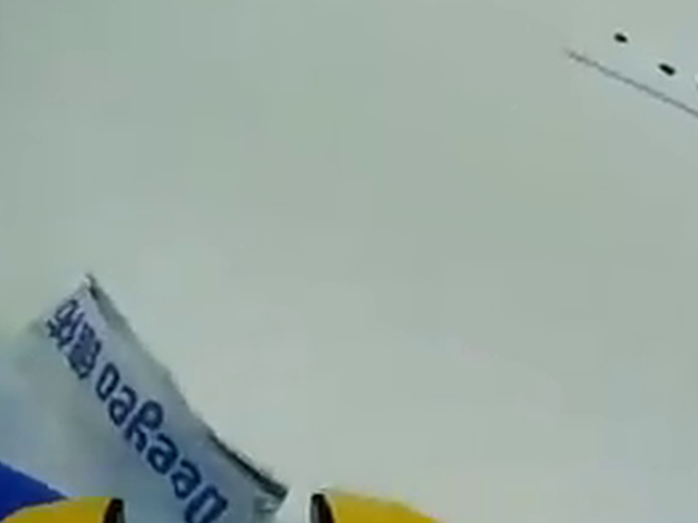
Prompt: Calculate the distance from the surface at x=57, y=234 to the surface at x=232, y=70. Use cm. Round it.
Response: around 12cm

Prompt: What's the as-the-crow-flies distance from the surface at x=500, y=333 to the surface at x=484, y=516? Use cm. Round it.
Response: around 6cm

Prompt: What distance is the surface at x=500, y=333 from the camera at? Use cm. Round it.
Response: around 19cm

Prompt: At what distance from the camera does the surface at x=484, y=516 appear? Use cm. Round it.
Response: around 15cm

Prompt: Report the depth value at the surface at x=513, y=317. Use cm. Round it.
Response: around 19cm

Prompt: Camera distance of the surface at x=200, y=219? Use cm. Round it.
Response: around 21cm

